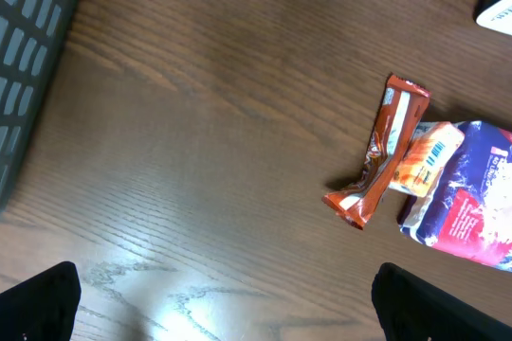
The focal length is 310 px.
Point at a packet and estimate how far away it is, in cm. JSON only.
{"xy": [354, 202], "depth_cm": 31.5}
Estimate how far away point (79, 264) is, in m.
0.338
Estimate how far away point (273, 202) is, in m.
0.345
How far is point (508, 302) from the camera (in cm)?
37.6
